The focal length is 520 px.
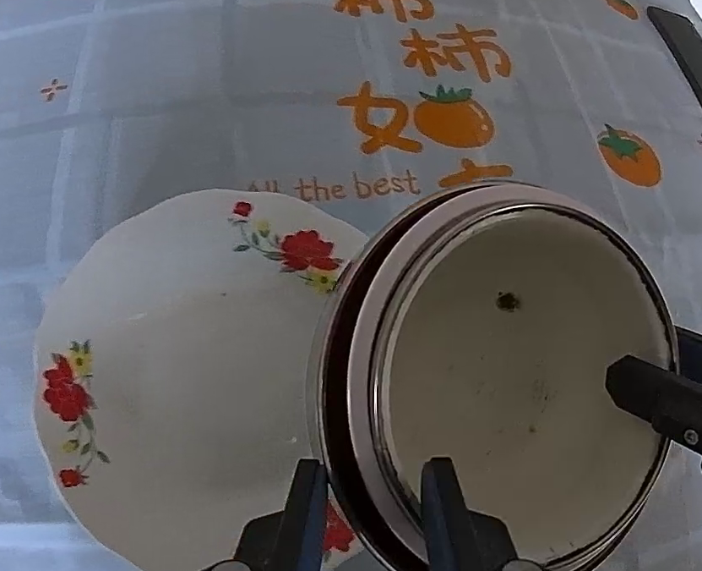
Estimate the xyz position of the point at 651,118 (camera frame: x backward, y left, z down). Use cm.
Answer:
(-38.2, -25.8, -15.2)

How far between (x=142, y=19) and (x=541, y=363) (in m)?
0.356

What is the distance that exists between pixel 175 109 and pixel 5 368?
0.607 feet

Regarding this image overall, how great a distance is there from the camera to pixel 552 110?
356 millimetres

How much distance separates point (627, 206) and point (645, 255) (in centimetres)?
3.9

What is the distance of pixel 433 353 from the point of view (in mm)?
170

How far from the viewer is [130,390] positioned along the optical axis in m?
0.223

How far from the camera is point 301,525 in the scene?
0.090 metres

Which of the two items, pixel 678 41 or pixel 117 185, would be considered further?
pixel 678 41

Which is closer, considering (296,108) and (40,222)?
(40,222)

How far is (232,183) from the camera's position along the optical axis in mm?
291

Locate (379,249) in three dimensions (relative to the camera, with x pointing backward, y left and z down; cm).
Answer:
(-13.4, -0.7, -0.9)

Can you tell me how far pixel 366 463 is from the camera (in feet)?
0.388

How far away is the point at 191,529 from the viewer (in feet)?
0.654

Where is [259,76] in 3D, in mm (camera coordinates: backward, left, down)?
(-323, 61, -140)

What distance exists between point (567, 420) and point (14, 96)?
0.385m

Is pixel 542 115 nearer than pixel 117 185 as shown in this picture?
No

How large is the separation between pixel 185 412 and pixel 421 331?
0.124 metres

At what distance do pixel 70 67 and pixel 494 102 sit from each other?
0.995ft

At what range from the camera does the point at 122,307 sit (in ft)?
0.742

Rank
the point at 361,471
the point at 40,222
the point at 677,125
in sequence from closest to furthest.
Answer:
the point at 361,471 < the point at 40,222 < the point at 677,125

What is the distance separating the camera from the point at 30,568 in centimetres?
19.9

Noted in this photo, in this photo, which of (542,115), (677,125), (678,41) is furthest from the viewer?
(678,41)
